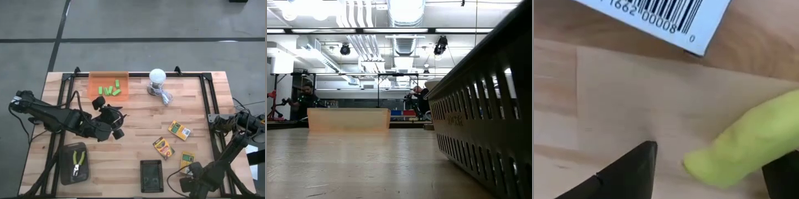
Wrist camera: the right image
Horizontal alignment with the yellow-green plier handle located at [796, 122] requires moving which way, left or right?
Right, no doubt.
